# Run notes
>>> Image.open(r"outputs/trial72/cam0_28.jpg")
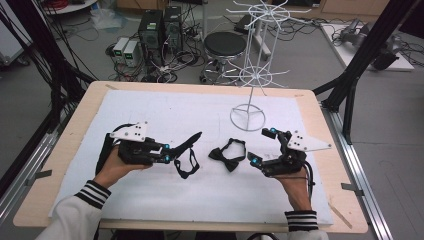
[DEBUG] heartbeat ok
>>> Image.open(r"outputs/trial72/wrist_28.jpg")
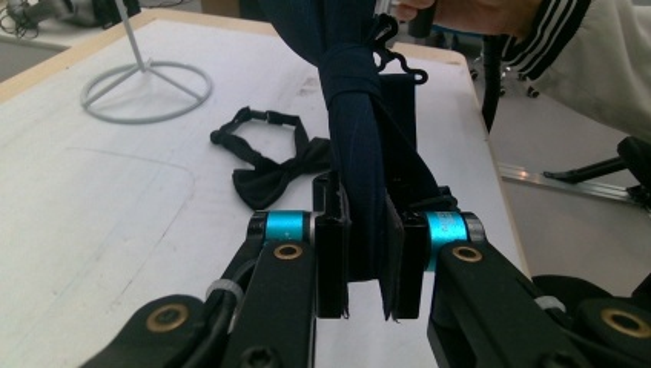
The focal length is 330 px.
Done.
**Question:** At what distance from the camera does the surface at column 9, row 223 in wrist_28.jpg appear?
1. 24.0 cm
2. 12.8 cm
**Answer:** 1. 24.0 cm

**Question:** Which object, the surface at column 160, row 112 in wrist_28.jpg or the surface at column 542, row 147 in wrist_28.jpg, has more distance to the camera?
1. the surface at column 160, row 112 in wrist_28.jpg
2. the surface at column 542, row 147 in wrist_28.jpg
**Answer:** 2. the surface at column 542, row 147 in wrist_28.jpg

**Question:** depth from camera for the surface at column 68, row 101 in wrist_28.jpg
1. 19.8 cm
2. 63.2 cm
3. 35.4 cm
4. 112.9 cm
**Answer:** 3. 35.4 cm

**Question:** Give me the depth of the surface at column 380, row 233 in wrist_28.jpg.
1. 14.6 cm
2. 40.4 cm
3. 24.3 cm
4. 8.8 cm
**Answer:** 4. 8.8 cm

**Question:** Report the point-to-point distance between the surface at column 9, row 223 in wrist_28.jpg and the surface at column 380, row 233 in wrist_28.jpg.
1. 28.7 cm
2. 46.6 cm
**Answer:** 1. 28.7 cm

